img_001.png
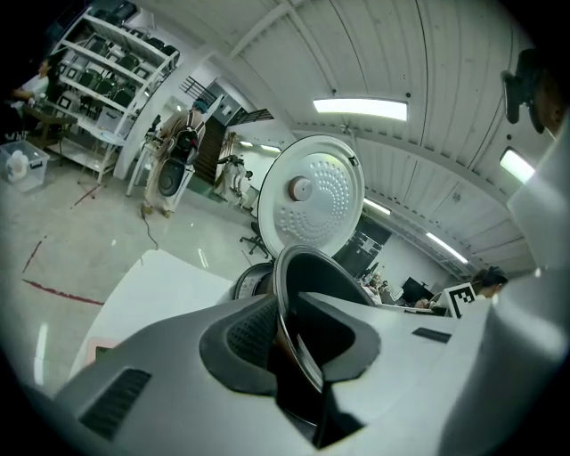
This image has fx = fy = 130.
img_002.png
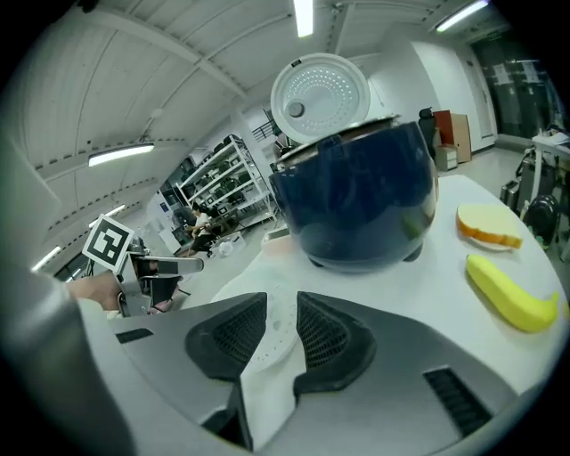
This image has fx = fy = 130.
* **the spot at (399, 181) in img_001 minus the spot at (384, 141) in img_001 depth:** 2.1 ft
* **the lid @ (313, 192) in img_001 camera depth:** 0.8 ft
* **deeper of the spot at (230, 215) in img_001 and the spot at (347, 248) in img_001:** the spot at (347, 248) in img_001
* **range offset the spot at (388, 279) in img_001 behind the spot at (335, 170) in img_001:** 10.9 ft
